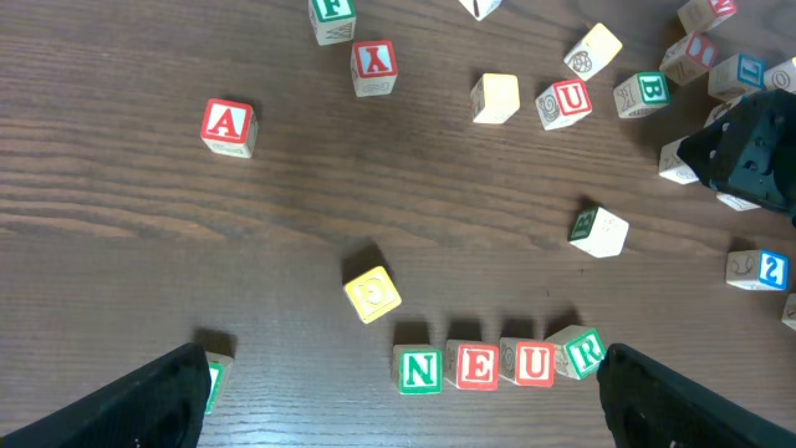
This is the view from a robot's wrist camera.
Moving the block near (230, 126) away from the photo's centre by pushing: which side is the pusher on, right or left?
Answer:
right
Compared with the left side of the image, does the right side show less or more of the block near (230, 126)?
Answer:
less
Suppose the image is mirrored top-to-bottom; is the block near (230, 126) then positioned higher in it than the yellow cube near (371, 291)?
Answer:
no
